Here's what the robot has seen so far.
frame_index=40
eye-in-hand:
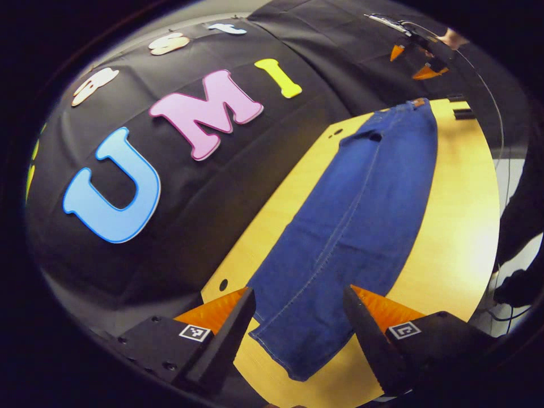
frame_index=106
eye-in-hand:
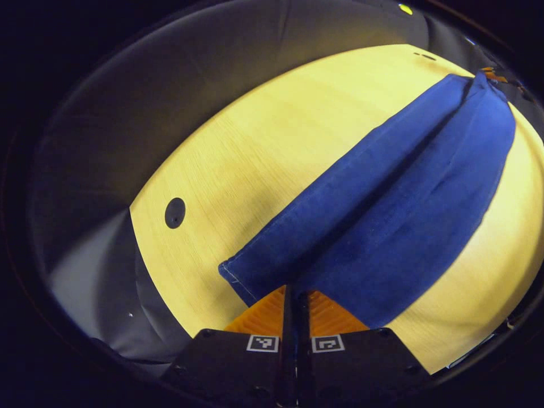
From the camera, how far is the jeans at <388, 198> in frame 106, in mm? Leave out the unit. 156
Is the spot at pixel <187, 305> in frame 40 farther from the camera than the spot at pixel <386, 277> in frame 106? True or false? True
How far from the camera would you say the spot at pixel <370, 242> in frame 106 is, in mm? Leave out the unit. 153
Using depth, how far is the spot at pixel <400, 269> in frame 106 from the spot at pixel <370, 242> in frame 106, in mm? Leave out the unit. 49
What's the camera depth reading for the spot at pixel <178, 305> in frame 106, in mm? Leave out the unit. 217
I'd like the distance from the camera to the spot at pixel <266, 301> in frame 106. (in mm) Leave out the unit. 113
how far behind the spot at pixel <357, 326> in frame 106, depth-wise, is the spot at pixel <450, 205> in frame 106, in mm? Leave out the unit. 58
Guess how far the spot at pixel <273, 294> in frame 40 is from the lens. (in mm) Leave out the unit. 332
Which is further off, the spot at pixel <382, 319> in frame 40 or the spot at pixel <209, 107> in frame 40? spot at pixel <209, 107> in frame 40
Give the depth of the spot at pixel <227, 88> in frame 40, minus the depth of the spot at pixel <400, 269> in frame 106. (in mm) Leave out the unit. 312
